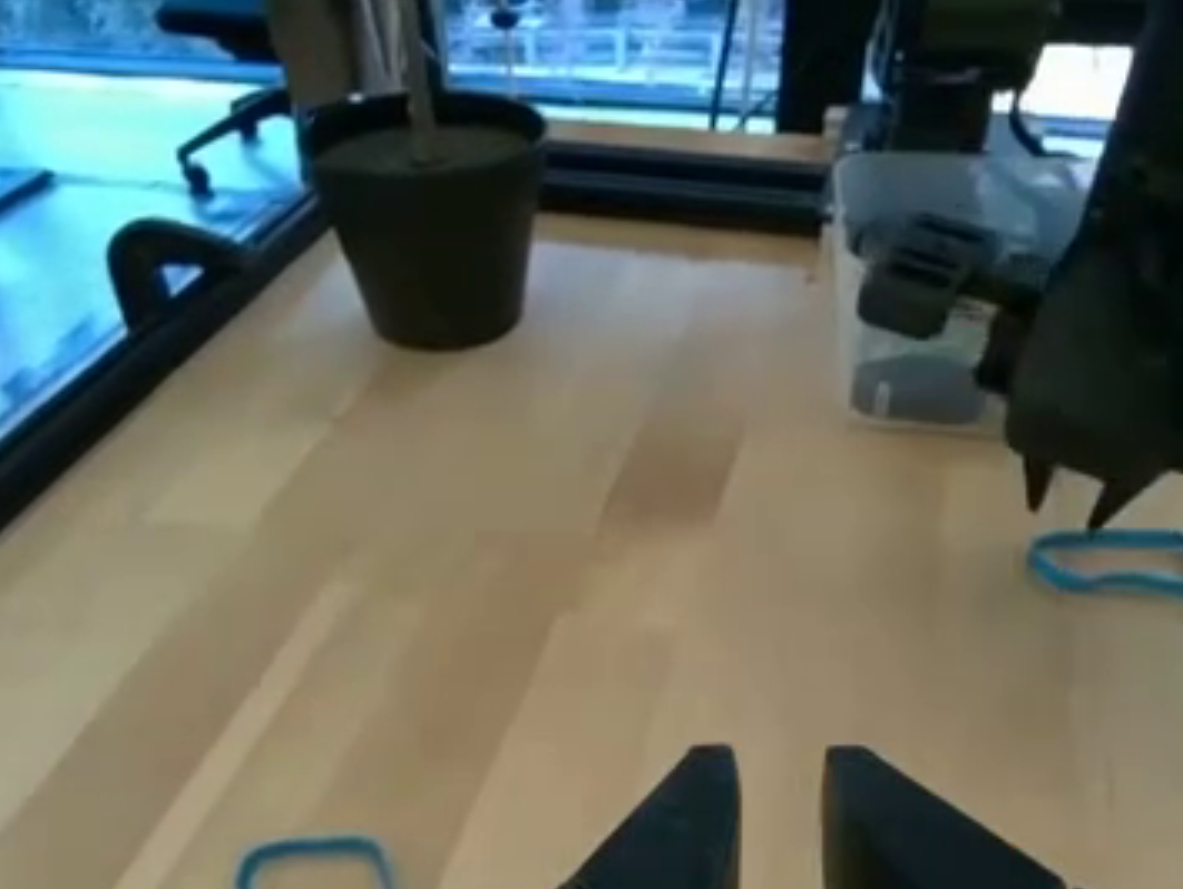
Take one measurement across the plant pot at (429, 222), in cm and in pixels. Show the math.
Physical size ≈ 9.6 cm
Edges: (332, 220), (533, 220)
Apparent size = 533 − 332 = 201 px
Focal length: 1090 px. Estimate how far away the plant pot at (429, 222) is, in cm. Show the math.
Distance from the camera = focal length × physical size / apparent size = 1090 × 9.6 / 201 = 52.1 cm
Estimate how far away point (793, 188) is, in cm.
68.9
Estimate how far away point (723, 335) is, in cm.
57.8
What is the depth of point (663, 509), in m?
0.47
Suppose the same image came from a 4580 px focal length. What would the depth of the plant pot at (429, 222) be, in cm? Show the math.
Distance from the camera = focal length × physical size / apparent size = 4580 × 9.6 / 201 = 218.7 cm
